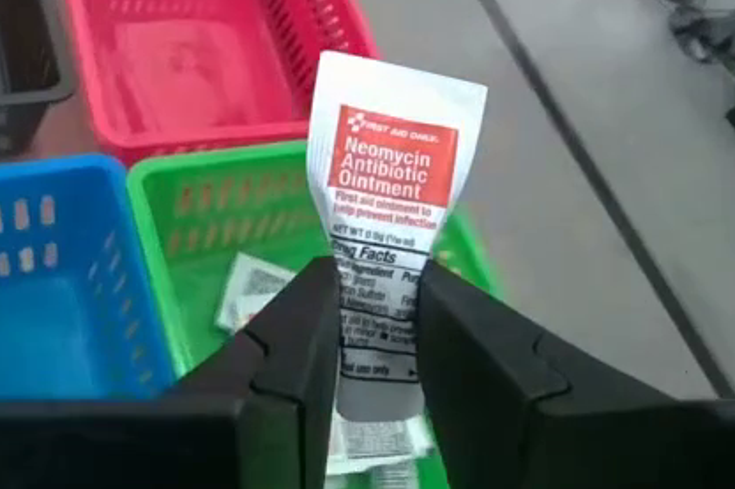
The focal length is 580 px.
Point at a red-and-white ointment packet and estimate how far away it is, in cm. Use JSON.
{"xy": [396, 115], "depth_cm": 9.7}
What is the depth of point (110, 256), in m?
0.174
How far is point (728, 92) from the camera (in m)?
2.255
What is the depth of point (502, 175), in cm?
155.2
